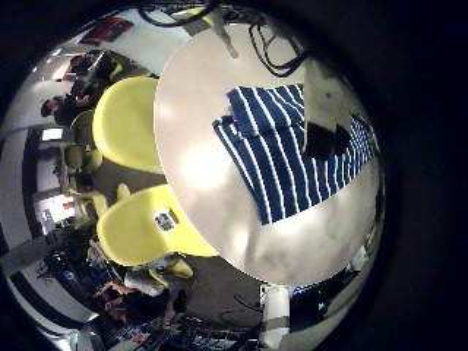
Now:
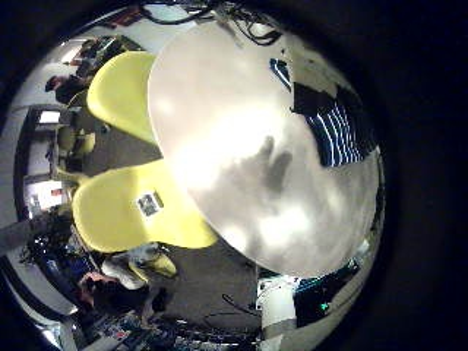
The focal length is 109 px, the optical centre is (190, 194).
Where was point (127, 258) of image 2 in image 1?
[148, 266]
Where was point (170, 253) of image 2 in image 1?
[186, 258]
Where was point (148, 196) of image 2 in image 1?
[164, 215]
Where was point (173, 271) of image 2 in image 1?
[190, 274]
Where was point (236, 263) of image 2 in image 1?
hidden
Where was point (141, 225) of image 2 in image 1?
[159, 240]
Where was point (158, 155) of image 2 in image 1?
hidden
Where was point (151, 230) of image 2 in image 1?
[169, 243]
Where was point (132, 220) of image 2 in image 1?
[151, 236]
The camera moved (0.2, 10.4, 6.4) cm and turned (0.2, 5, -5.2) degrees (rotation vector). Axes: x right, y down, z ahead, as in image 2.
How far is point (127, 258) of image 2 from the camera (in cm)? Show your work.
Match in image 1: (148, 266)
Lens distortion: too large to triangulate
Estimated depth ≈ 97.9 cm
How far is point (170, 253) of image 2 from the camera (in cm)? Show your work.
Match in image 1: (186, 258)
Lens distortion: too large to triangulate
Estimated depth ≈ 131.1 cm
